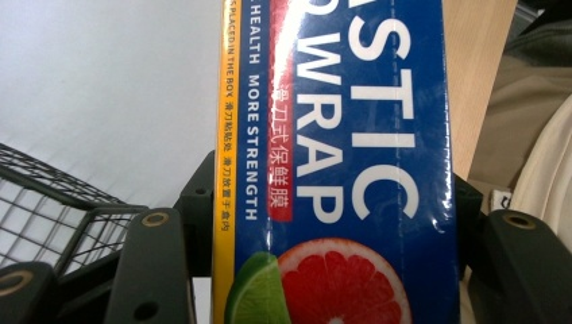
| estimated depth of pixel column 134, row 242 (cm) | 6.3 |
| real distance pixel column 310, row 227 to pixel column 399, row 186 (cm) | 2.3 |
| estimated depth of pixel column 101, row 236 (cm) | 17.2 |
